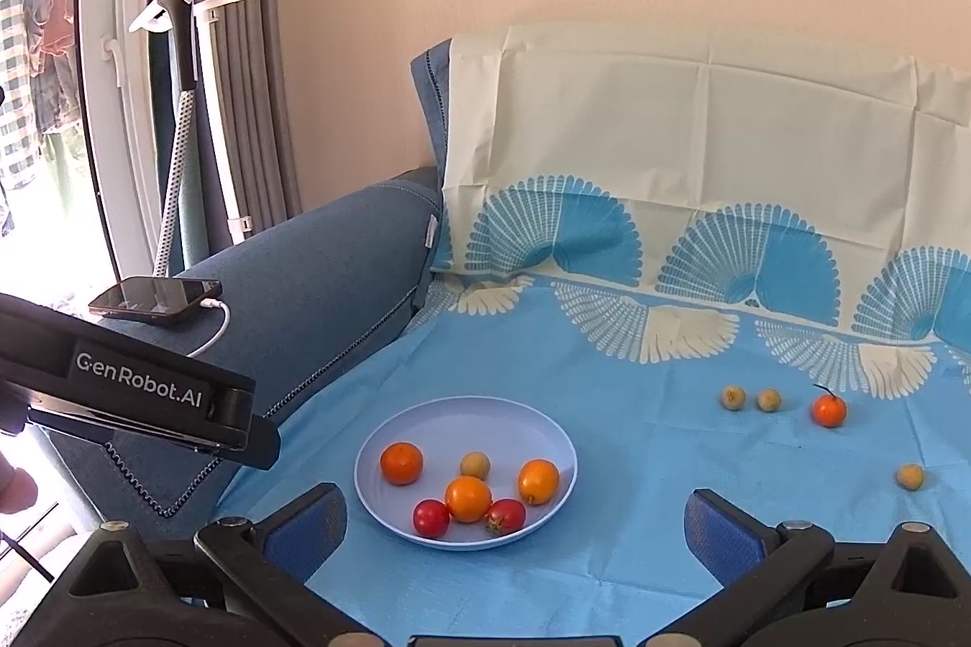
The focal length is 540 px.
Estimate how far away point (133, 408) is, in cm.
12.5
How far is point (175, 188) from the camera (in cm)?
73.0
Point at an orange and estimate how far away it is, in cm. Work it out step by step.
Pixel: (468, 497)
Opposite edges: (451, 482), (484, 515)
Size in pixels = sqrt((484 - 451)**2 + (515 - 482)**2) = 47 px
Physical size ~ 3.8 cm
Depth = focal length * physical size / size in pixels = 540 * 3.8 / 47 = 43.7 cm
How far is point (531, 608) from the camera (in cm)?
35.5
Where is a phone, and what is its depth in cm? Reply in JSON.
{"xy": [148, 300], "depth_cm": 42.8}
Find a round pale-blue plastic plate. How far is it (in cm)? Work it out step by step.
Pixel: (512, 433)
Opposite edges: (354, 473), (577, 473)
Size in pixels = 577 - 354 = 223 px
Physical size ~ 19.2 cm
Depth = focal length * physical size / size in pixels = 540 * 19.2 / 223 = 46.5 cm
